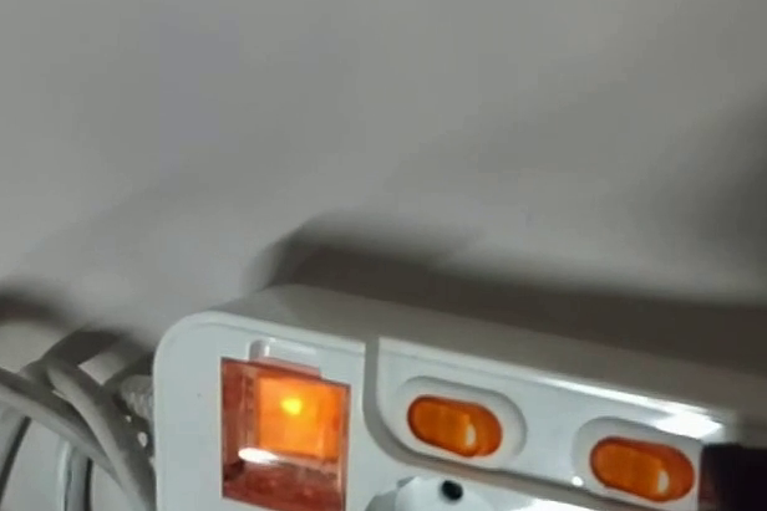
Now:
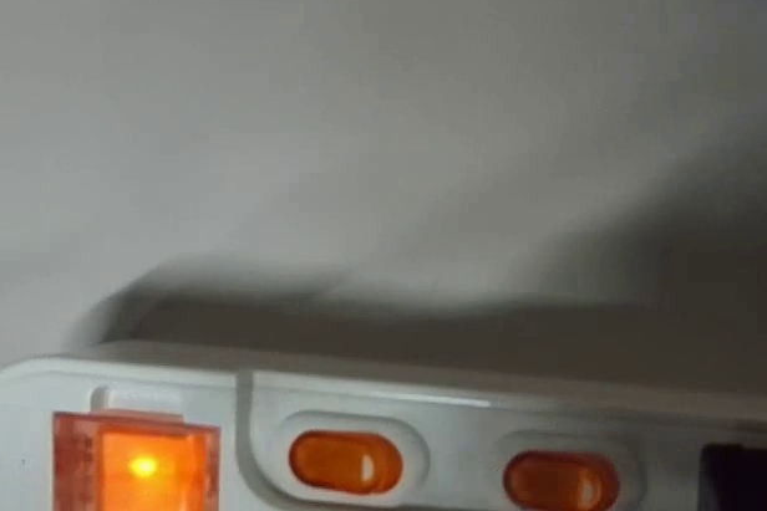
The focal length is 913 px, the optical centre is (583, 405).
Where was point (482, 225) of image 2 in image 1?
[598, 205]
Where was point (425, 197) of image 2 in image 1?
[548, 173]
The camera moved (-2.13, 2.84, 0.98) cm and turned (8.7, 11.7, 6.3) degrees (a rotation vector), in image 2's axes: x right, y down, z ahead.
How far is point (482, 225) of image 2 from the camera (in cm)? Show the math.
Match in image 1: (598, 205)
Lens distortion: small
Corrected for the turn = (598, 205) rotated by (-8.7, -11.7, -6.3) degrees = (397, 354)
Shift in y = 354 - 225 = 129 px
Pixels from centre = 354 - 405 = -51 px
Depth = (focal length · move down - pixels from centre · move ahead) / shift = (913 · 2.84 - (-51) · 0.98) / 129 = (2592.92 - (-49.98)) / 129 = 2642.9 / 129 = 20.5 cm
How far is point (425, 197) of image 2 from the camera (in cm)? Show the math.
Match in image 1: (548, 173)
Lens distortion: small
Corrected for the turn = (548, 173) rotated by (-8.7, -11.7, -6.3) degrees = (342, 327)
Shift in y = 327 - 197 = 130 px
Pixels from centre = 327 - 405 = -78 px
Depth = (focal length · move down - pixels from centre · move ahead) / shift = (913 · 2.84 - (-78) · 0.98) / 130 = (2592.92 - (-76.44)) / 130 = 2669.36 / 130 = 20.5 cm
